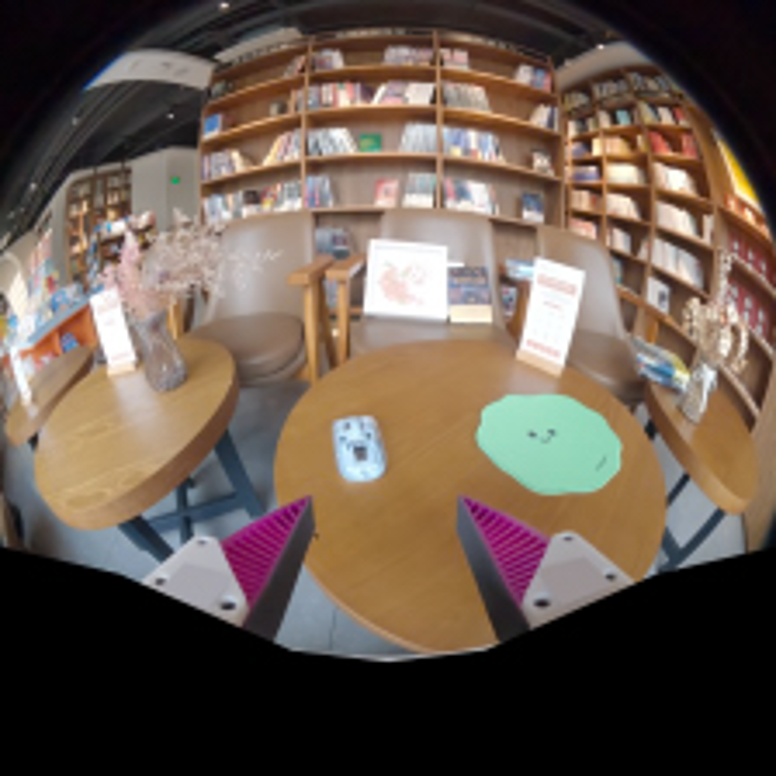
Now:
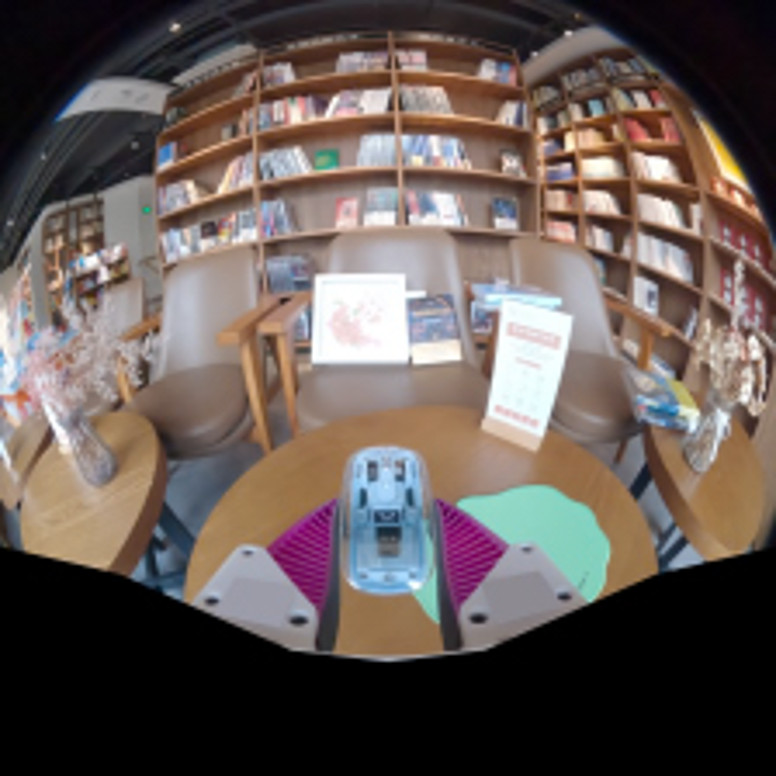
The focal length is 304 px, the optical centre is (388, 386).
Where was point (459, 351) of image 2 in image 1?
[490, 314]
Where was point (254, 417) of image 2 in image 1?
[307, 355]
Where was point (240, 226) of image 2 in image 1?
[285, 197]
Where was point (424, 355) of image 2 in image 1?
[460, 315]
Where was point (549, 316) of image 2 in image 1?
[569, 271]
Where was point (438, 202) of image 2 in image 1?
[472, 191]
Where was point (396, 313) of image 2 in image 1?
[438, 278]
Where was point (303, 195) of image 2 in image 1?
[345, 173]
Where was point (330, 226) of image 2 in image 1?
[370, 204]
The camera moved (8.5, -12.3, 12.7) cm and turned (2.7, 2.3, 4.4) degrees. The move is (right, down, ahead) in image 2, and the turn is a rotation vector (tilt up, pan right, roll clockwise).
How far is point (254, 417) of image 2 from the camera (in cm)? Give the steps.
Same point in image 1: (307, 355)
Lens distortion: too large to triangulate
Depth by eye ≈ 83.5 cm
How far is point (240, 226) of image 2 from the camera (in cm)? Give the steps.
Same point in image 1: (285, 197)
Lens distortion: too large to triangulate
Depth by eye ≈ 160.8 cm
